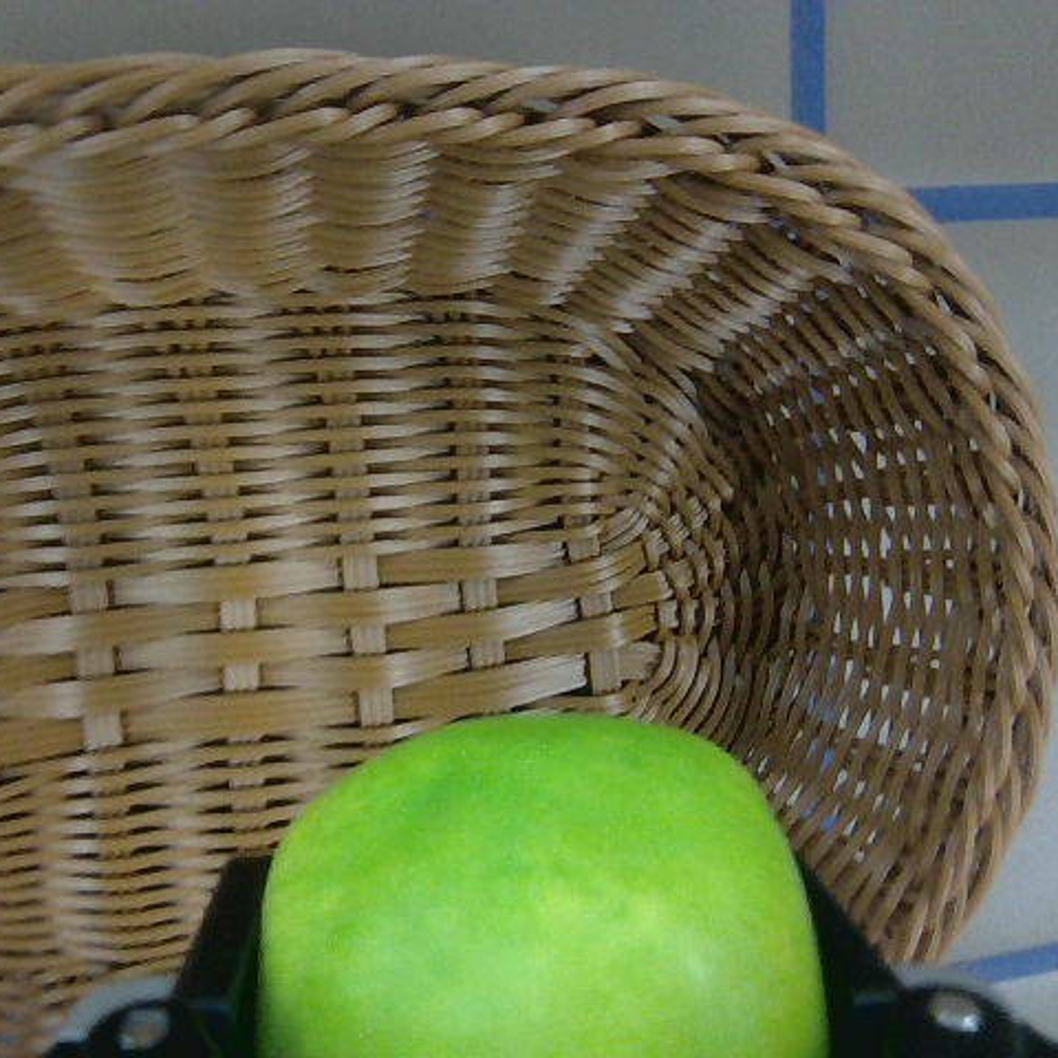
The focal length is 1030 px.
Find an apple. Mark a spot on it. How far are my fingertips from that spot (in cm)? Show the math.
Where the fingertips would meet: pixel (509, 898), depth ≈ 16.0 cm
Apple: pixel (521, 887), depth ≈ 12.4 cm
Forward = object depth - fingertip depth = 12.4 - 16.0 = -3.6 cm
Right of the fingertips ≈ -0.1 cm
Down from the fingertips ≈ -1.4 cm
Total distance = √(forward² + right² + down²) = √((-3.6)² + (-0.1)² + (-1.4)²) = 3.9 cm
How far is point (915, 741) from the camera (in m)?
0.25
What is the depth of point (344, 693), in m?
0.26
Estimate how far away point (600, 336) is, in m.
0.26
